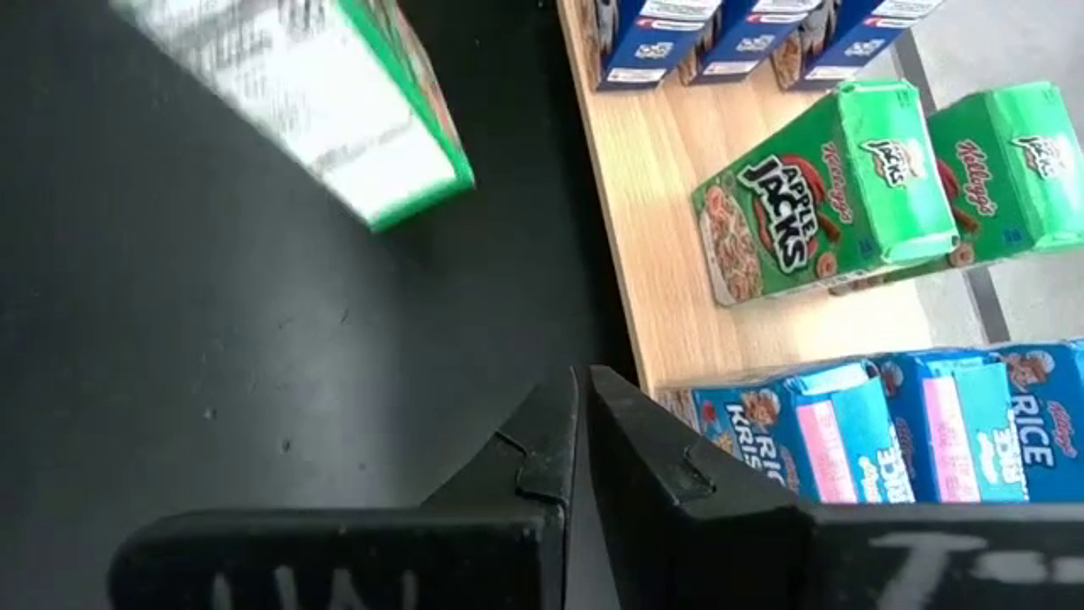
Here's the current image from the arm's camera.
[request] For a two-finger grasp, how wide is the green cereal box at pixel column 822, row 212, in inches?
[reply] 3.0 inches
